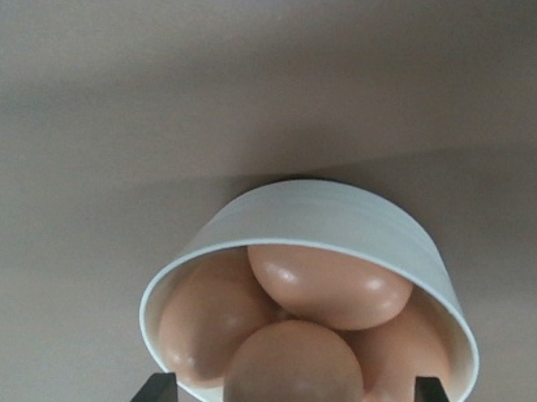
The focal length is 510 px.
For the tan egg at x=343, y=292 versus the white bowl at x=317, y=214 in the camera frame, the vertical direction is down.
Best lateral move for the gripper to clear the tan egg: left.
